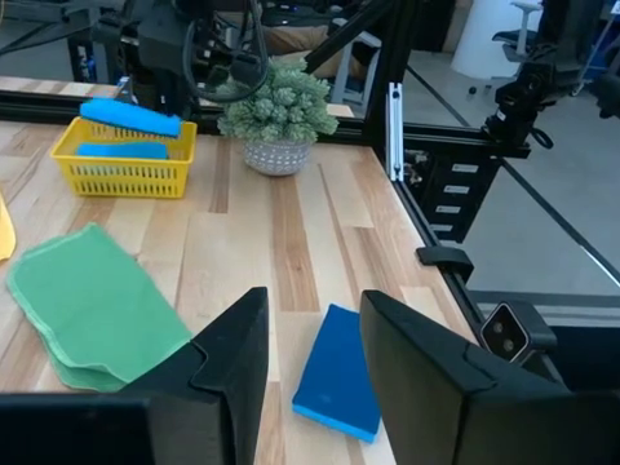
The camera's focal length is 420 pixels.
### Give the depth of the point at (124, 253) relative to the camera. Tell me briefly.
The point at (124, 253) sits 42.4 centimetres from the camera.

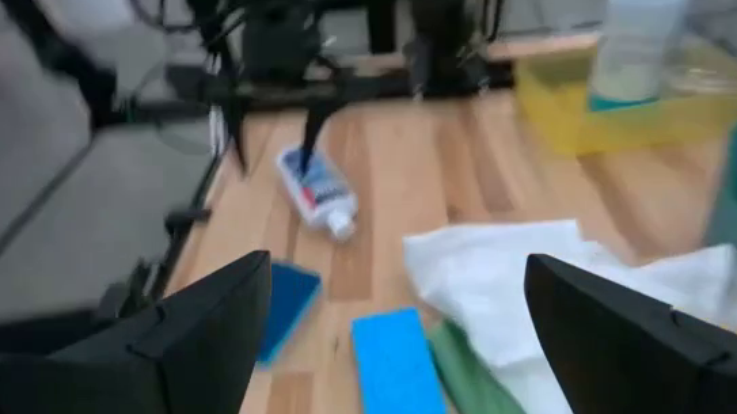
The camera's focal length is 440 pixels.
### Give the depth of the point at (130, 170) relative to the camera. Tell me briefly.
The point at (130, 170) sits 218.0 centimetres from the camera.

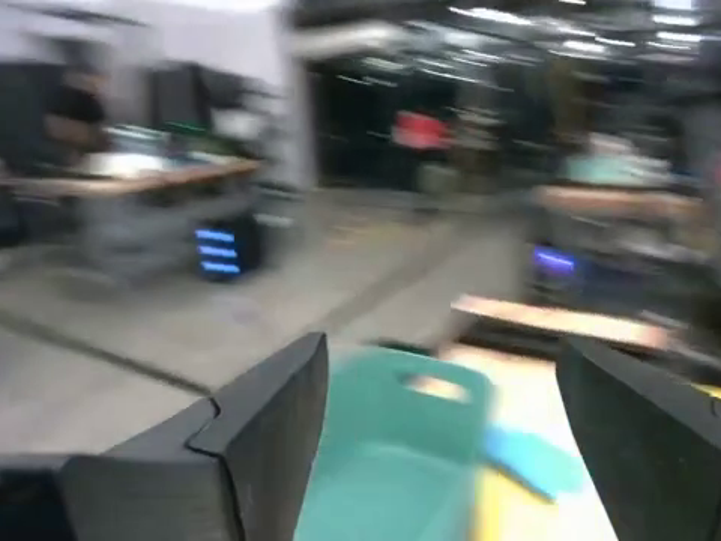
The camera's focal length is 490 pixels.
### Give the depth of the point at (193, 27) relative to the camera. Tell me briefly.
The point at (193, 27) sits 451.8 centimetres from the camera.

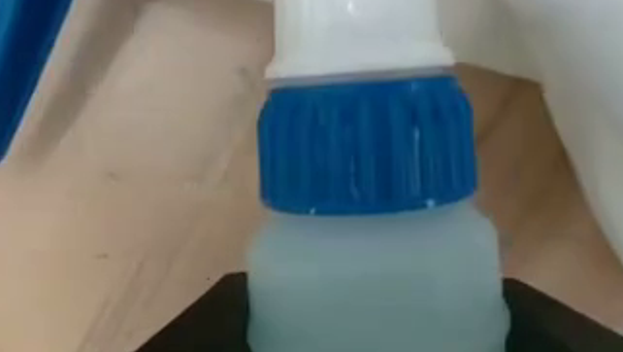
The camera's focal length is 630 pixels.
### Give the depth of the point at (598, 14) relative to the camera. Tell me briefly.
The point at (598, 14) sits 8.8 centimetres from the camera.

